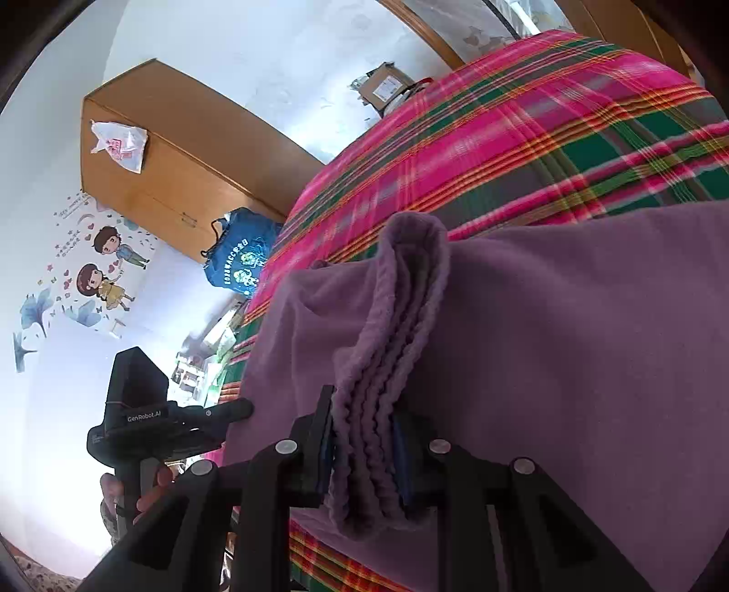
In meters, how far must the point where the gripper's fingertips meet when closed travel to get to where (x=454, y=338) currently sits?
0.054

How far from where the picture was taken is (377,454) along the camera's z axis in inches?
3.92

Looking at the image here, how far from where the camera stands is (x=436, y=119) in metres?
0.315

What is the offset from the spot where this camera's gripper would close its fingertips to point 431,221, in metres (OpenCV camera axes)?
(0.035, -0.086, 0.003)

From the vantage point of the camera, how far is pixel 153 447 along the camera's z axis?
0.452 feet

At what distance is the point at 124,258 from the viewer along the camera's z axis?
1.297 metres

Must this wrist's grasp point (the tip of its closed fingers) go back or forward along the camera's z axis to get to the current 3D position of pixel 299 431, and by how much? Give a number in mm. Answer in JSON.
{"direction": "back", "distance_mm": 36}

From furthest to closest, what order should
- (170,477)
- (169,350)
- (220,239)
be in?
(169,350), (220,239), (170,477)

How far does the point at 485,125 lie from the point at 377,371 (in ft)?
0.898

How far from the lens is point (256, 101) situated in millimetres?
1157

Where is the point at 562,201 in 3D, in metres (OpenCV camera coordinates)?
(0.121, -0.070, 0.125)

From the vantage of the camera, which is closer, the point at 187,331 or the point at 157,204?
the point at 157,204

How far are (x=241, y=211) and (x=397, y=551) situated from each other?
1.055m

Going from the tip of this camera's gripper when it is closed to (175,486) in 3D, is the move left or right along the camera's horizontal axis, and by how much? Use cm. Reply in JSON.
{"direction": "left", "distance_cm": 5.5}

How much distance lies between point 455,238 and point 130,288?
1.891 m

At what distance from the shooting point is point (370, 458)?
0.099 meters

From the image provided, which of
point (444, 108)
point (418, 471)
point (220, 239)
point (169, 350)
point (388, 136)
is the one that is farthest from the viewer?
point (169, 350)

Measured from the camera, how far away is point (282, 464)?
0.072m

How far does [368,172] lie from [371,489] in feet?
1.366

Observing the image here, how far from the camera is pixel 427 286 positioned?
12.8 cm

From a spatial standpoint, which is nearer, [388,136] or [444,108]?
[444,108]

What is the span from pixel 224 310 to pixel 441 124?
182.0 centimetres

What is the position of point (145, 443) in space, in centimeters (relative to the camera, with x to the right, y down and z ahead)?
(-14.8, 8.6, 13.5)

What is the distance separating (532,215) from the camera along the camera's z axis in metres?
0.140

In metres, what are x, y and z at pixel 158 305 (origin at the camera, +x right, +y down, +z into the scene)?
(-1.286, -0.086, 1.440)

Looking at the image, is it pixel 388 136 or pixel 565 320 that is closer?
pixel 565 320

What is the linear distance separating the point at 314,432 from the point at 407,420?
33 millimetres
